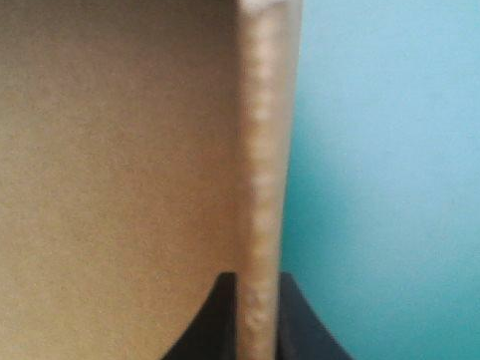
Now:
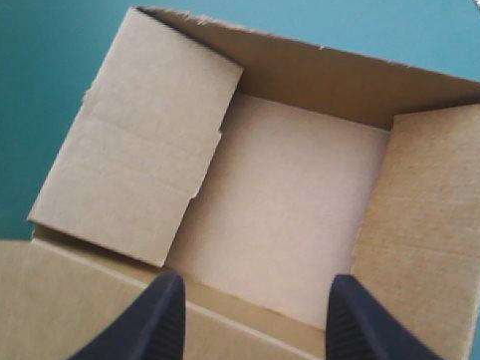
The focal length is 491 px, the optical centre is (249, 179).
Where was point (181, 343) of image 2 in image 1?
on the gripper
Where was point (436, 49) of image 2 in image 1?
out of view
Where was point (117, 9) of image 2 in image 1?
out of view
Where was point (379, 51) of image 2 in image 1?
out of view
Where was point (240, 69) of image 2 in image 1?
out of view
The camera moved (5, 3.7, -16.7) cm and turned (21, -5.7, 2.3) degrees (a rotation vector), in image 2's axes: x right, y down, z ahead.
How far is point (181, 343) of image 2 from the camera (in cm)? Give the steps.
In image 1: it moves with the camera, so can't triangulate
Depth ≈ 11.6 cm
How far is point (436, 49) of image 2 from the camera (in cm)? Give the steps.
In image 1: out of view, so can't triangulate
Depth ≈ 42.9 cm
